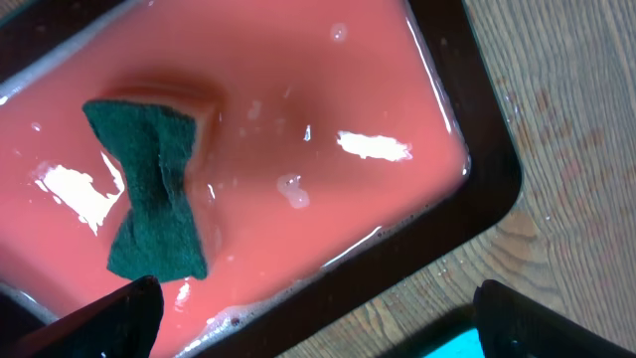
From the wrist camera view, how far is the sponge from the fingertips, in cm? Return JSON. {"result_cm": 10.1}
